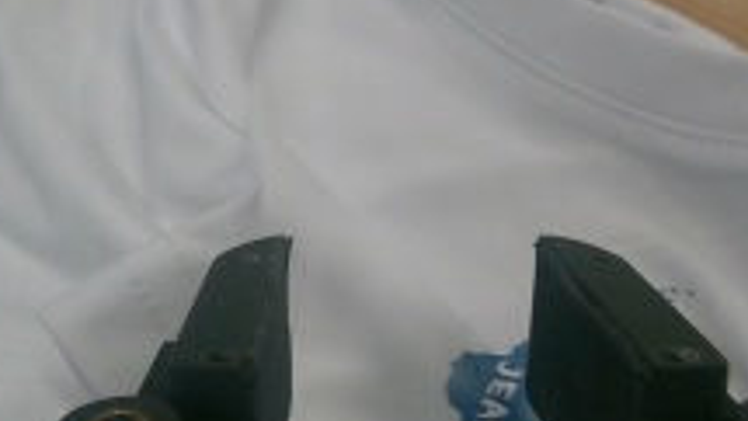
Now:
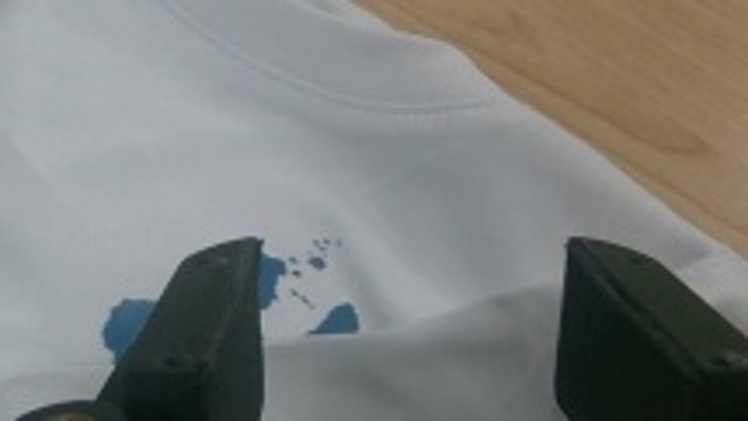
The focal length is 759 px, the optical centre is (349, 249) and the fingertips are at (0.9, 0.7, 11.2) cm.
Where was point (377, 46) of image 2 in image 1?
[730, 70]
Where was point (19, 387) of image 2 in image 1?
out of view
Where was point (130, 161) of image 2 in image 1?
[443, 194]
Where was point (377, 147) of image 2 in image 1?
[731, 186]
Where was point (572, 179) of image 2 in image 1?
out of view
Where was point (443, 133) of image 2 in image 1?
out of view
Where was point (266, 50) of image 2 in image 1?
[585, 72]
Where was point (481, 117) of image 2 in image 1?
out of view
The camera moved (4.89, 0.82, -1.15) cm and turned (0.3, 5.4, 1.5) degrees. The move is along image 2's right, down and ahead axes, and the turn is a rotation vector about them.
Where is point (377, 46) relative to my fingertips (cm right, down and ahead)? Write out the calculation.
In image 1: (730, 70)
Lens distortion: small
With the camera's turn undone = (730, 70) rotated by (-0.3, -5.4, -1.5) degrees = (639, 73)
Disparity in x = 639 − 377 = 262 px
Pixels from centre = 639 − 349 = 290 px
Depth = (focal length × move right − pixels from centre × move ahead) ÷ disparity = (759 × 4.89 − 290 × (-1.15)) ÷ 262 = (3711.51 − (-333.5)) ÷ 262 = 4045.01 ÷ 262 = 15.4 cm
Right of the camera = (x − centre x) × depth ÷ focal length = (377 − 349) × 15.4 ÷ 759 = 0.6 cm
Down from the camera = (y − centre y) × depth ÷ focal length = (46 − 249) × 15.4 ÷ 759 = -4.1 cm
Offset = (right, down, depth) − fingertips = (0.6, -4.1, 15.4) − (0.9, 0.7, 11.2) = (-0.3, -4.8, 4.2) cm
Between the fingers? no
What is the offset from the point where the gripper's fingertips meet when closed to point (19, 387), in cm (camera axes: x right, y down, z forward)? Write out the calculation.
In image 1: out of view, so can't triangulate
Depth by eye ≈ 10.8 cm
Right of the camera = (x − centre x) × depth ÷ focal length = (19 − 349) × 10.8 ÷ 759 = -4.7 cm
Down from the camera = (y − centre y) × depth ÷ focal length = (387 − 249) × 10.8 ÷ 759 = 2.0 cm
Offset = (right, down, depth) − fingertips = (-4.7, 2.0, 10.8) − (0.9, 0.7, 11.2) = (-5.6, 1.3, -0.4) cm
Between the fingers? no
